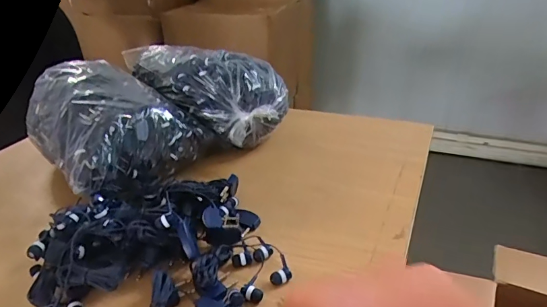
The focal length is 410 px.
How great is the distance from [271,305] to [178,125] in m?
0.254

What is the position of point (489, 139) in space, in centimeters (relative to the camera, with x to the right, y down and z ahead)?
(98.0, -6.6, 187.8)

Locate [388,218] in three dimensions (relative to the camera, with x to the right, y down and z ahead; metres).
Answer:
(0.121, 0.068, 0.435)

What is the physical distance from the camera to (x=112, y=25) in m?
1.630

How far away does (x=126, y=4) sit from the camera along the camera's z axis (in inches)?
62.24

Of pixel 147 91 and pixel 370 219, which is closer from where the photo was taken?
pixel 370 219

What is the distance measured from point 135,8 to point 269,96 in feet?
4.195

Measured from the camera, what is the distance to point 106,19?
1619 millimetres

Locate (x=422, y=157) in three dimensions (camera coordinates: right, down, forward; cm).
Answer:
(19.6, 0.6, 54.7)

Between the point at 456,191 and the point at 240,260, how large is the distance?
1.366 m

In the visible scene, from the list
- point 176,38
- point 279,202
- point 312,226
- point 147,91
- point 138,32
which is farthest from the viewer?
point 176,38

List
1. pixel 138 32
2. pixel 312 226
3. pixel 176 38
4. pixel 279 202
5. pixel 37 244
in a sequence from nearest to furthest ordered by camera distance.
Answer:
pixel 37 244 → pixel 312 226 → pixel 279 202 → pixel 138 32 → pixel 176 38

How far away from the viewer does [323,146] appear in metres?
0.597

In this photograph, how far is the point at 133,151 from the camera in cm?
46.6

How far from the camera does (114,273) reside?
340mm

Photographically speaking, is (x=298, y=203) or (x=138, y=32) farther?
(x=138, y=32)

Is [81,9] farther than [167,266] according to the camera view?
Yes

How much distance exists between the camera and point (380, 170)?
0.534m

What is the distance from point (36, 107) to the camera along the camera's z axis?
0.518m

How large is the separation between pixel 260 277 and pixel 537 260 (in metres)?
0.755

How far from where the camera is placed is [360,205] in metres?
0.471

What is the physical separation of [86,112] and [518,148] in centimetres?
191.8

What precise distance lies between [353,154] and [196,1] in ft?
4.517
